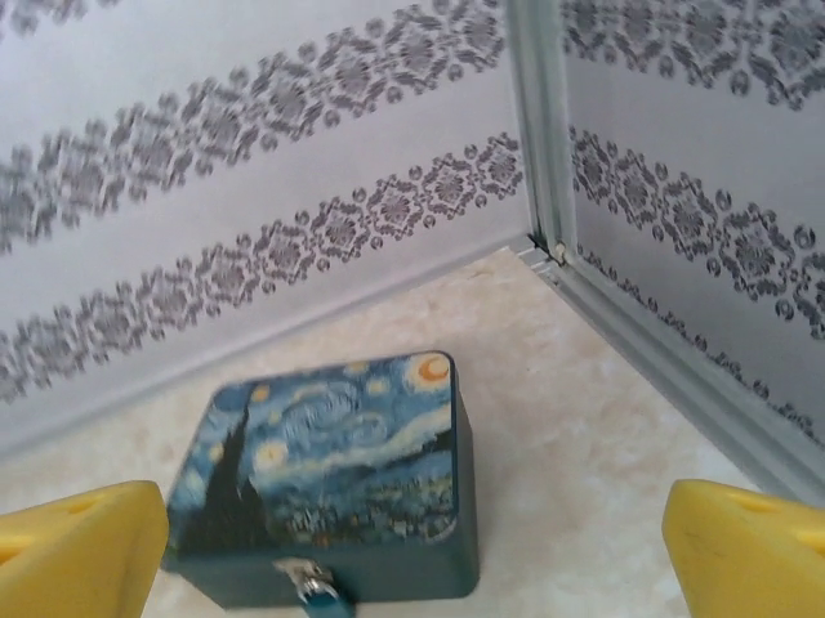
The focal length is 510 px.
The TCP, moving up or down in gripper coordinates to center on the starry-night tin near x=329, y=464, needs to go 13 cm down.
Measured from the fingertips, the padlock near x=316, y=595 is 22 cm away.
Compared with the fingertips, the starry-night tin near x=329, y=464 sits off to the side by 5 cm to the left.
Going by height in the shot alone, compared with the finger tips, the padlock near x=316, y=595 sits lower.
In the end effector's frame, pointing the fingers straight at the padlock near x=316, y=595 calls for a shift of 5 cm to the left and 19 cm down.
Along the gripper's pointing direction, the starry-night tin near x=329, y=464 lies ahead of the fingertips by 15 cm.
